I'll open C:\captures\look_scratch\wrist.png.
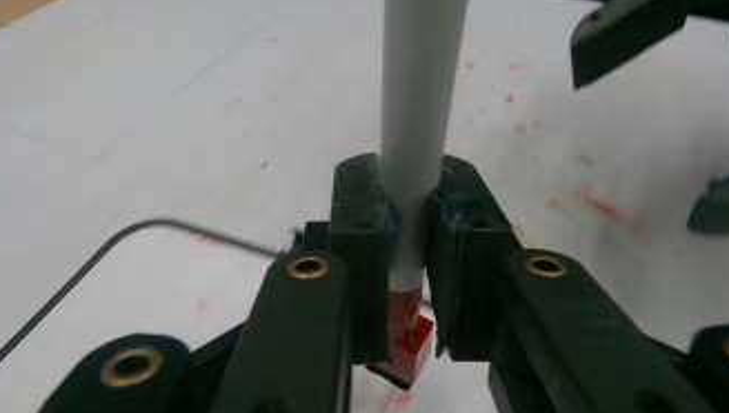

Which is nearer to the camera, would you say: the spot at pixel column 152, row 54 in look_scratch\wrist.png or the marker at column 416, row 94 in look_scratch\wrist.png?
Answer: The marker at column 416, row 94 in look_scratch\wrist.png
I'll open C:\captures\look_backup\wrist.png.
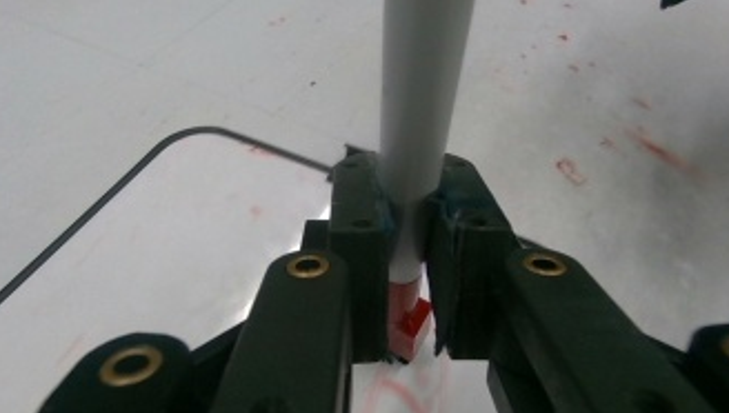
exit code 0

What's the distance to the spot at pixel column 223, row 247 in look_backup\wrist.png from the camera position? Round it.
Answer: 6 inches
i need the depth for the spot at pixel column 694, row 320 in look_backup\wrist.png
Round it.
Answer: 6 inches
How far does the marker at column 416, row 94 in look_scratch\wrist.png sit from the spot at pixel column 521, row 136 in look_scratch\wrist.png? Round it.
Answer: 7 inches
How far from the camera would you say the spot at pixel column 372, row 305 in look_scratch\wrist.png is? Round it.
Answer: 3 inches
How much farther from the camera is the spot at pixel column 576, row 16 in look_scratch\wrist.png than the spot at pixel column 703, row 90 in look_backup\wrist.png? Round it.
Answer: 4 inches
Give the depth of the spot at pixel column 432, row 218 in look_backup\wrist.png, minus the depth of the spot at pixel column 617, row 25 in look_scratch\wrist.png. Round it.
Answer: -2 inches
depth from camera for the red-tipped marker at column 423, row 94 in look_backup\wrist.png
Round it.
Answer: 3 inches
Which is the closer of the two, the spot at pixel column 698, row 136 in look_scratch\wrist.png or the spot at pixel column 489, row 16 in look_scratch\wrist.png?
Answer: The spot at pixel column 698, row 136 in look_scratch\wrist.png
